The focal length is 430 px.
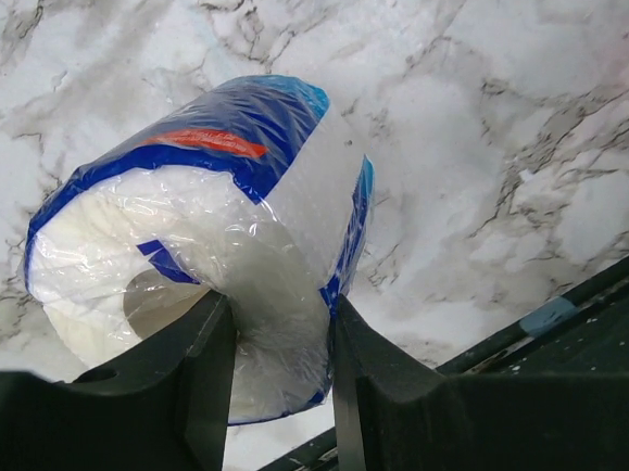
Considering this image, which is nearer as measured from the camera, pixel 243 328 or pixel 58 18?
pixel 243 328

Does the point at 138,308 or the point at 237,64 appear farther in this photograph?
the point at 237,64

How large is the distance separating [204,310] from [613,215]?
9.31 inches

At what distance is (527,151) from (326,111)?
5.07 inches

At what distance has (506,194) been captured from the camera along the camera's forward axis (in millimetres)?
238

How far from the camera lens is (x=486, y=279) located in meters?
0.248

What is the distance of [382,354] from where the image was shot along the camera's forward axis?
0.089 meters

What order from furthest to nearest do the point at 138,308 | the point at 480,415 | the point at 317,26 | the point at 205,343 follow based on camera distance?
the point at 317,26
the point at 138,308
the point at 205,343
the point at 480,415

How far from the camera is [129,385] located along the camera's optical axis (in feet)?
0.222

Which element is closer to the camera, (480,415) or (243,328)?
(480,415)

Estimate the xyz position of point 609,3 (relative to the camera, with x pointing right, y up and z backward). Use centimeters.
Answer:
(14.7, 11.5, -21.7)

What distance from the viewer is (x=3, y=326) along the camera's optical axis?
0.875 feet

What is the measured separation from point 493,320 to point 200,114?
20.9 centimetres

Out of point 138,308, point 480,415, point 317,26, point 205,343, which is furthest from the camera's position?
point 317,26

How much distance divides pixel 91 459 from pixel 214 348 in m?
0.056

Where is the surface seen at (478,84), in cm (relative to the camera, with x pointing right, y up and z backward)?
(8.6, 8.0, -22.7)

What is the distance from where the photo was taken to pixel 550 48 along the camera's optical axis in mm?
222

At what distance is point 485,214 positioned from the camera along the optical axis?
241 mm

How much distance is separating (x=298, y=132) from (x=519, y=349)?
0.699 feet

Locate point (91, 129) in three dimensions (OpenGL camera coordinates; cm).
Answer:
(-12.6, 6.0, -23.9)

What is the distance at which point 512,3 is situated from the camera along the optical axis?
0.218m

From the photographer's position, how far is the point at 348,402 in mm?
72

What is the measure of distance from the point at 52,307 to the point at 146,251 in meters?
0.046
